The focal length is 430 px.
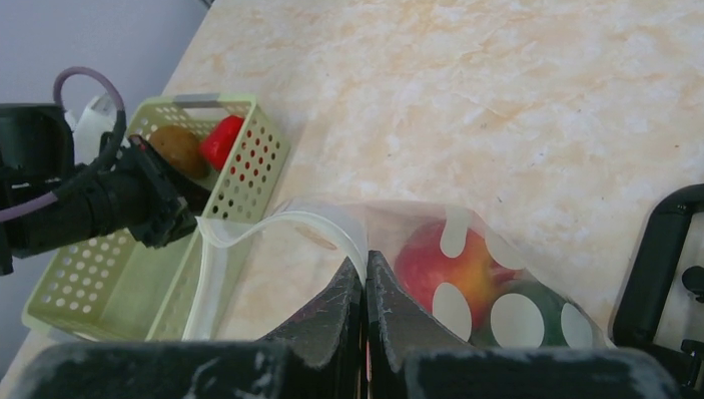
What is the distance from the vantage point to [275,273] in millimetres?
459

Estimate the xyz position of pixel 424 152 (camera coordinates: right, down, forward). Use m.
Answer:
(0.075, -0.048, 0.441)

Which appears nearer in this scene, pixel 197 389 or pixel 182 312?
pixel 197 389

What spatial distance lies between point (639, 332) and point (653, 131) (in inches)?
6.81

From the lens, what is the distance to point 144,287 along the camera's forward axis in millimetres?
539

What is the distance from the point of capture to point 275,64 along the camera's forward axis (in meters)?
0.62

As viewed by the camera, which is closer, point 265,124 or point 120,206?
point 120,206

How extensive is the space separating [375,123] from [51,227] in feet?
1.03

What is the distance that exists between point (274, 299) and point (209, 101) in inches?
9.19

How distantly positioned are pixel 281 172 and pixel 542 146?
290 mm

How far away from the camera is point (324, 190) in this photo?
0.48 meters

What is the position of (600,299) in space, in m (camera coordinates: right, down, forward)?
(0.186, 0.075, 0.311)

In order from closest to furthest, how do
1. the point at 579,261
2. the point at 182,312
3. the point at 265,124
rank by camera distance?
the point at 579,261, the point at 182,312, the point at 265,124

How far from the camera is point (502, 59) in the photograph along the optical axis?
17.63 inches

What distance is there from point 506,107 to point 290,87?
0.29m

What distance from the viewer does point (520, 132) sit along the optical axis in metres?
0.40

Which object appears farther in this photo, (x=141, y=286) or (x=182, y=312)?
(x=141, y=286)

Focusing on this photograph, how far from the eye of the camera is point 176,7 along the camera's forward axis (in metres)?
0.80

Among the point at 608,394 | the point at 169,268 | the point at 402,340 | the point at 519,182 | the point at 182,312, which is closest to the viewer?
the point at 608,394

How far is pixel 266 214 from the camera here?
504 mm

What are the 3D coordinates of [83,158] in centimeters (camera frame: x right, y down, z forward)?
(-26.2, -4.0, 43.7)

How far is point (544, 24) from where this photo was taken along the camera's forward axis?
1.454ft
